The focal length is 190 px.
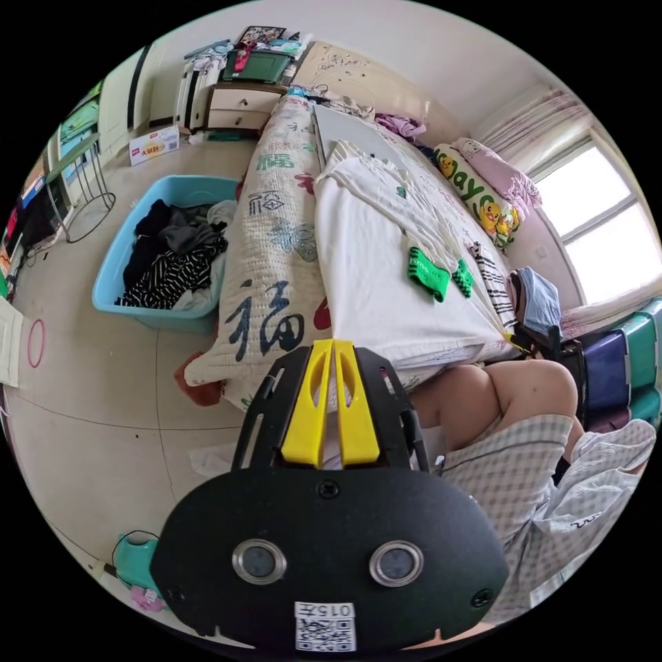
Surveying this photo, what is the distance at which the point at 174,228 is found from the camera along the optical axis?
0.41m

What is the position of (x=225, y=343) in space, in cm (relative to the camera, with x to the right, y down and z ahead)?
(-12.1, 0.8, 19.7)

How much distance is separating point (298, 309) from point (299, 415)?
15.6 centimetres

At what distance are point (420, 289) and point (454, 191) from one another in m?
1.37

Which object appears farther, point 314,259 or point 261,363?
point 314,259

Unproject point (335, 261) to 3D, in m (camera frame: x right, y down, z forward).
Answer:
(0.003, -0.105, 0.256)

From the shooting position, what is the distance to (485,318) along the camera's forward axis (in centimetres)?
48.2

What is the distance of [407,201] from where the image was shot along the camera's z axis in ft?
1.47

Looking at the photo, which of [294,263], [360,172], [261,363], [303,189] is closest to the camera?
[261,363]

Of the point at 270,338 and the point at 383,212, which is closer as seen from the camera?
the point at 270,338

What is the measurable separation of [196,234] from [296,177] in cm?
37.1

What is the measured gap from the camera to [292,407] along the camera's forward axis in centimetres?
7.8

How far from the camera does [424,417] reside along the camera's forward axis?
421 mm

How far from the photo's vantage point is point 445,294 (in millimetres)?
369

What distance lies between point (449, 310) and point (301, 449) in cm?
39.9

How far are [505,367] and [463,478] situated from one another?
0.24 m

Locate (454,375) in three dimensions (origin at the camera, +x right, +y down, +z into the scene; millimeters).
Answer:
(267, 85, 374)

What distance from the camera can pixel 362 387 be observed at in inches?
3.43

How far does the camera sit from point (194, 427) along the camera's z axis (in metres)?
0.48

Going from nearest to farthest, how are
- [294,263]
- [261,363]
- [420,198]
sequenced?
[261,363], [294,263], [420,198]

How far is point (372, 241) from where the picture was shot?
0.31 meters

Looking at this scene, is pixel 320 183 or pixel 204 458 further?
pixel 204 458

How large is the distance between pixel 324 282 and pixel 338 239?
0.296 ft
